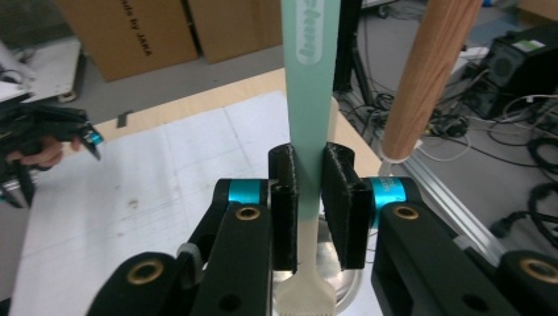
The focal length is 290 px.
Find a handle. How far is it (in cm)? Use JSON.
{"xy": [450, 16], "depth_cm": 9.5}
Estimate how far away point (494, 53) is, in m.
1.27
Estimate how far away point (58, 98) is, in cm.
172.9
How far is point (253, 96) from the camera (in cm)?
66.1
